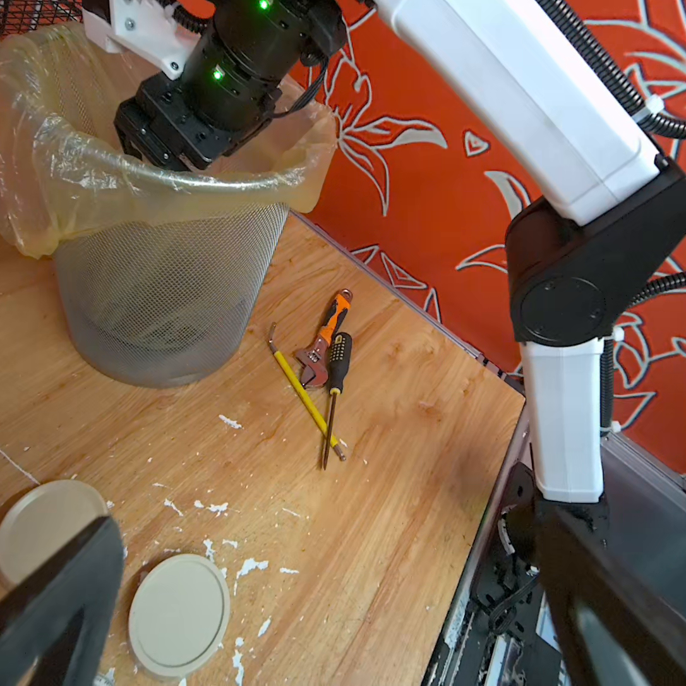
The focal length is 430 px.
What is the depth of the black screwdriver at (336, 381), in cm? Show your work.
Real span ≈ 15.5 cm
Opposite edges: (330, 448), (342, 332)
Apparent span = sqrt((342 - 330)^2 + (448 - 332)^2) = 117 px
Depth = focal length * real span / apparent span = 430 * 15.5 / 117 = 57.0 cm
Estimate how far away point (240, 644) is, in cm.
36.4
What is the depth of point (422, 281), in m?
0.830
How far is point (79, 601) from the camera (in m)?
0.081
